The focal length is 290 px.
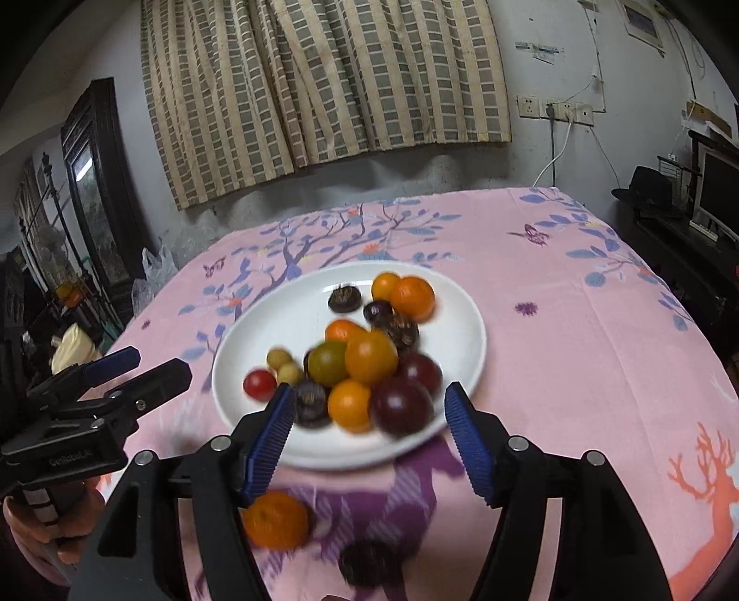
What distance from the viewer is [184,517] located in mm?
155

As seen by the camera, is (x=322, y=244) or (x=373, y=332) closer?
(x=373, y=332)

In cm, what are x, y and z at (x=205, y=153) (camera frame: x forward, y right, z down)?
(91.2, -70.1, -68.2)

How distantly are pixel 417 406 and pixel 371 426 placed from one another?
0.050 m

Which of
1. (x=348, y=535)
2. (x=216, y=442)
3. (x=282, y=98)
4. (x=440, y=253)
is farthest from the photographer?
(x=282, y=98)

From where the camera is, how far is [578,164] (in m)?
0.778

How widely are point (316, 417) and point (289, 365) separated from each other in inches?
2.30

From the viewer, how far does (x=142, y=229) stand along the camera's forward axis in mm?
1232

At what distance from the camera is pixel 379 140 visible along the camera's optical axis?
32.58 inches

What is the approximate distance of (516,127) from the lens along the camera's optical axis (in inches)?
30.61

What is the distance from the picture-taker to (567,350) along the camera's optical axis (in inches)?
8.37

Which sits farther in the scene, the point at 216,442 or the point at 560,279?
the point at 560,279

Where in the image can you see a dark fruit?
(370, 563)

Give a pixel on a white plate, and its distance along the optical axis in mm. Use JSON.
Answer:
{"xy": [287, 319], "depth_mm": 329}

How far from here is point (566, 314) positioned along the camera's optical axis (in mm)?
244

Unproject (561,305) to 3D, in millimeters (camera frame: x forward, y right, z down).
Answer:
(256, 204, -10)

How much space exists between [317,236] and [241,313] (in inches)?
9.23

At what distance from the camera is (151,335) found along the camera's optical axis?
38.4 cm

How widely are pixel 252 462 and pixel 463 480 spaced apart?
0.148 metres
